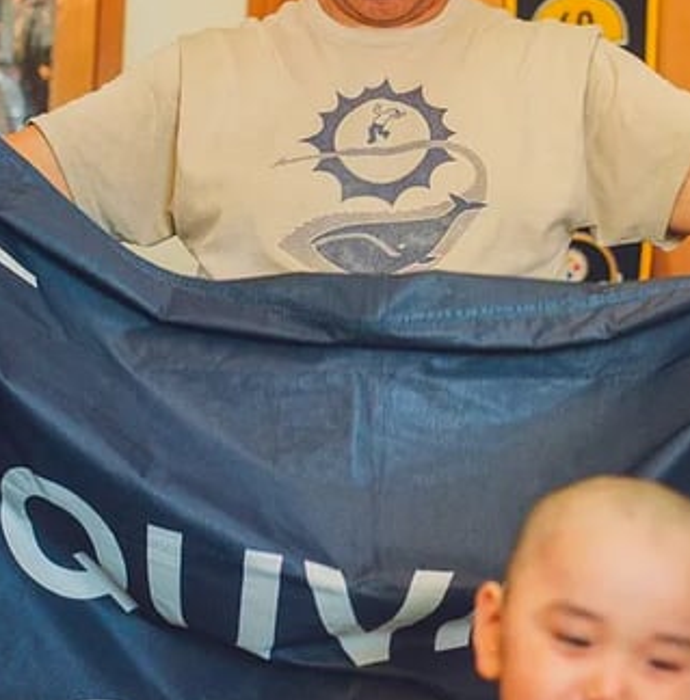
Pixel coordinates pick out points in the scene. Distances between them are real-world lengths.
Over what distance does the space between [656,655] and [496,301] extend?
54 centimetres

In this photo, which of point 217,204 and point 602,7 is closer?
point 217,204

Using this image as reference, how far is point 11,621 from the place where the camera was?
160 centimetres

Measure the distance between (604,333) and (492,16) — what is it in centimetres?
50

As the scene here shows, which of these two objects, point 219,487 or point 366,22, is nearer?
point 219,487

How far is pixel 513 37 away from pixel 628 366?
461 mm

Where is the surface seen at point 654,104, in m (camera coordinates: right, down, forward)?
(0.31, -0.25, 1.82)

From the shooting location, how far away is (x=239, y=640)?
159 centimetres

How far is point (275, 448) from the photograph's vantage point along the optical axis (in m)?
1.60

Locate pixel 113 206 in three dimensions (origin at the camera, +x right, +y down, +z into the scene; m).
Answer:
(-0.24, -0.15, 1.92)

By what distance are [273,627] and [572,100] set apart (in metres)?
0.63

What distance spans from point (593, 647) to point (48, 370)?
0.66 metres

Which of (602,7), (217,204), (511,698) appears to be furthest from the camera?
(602,7)

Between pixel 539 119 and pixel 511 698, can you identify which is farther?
pixel 539 119

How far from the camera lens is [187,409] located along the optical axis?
161 centimetres

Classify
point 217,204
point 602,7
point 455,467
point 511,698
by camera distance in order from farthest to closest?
1. point 602,7
2. point 217,204
3. point 455,467
4. point 511,698

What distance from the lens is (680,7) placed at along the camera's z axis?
2.57m

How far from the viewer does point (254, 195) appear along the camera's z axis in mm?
1835

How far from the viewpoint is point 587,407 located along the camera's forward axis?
1.59 meters

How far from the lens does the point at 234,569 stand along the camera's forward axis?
5.13 feet

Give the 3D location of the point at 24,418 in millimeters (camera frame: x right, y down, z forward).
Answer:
(-275, 58, 1585)

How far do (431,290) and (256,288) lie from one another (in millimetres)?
163

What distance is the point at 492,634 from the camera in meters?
1.20
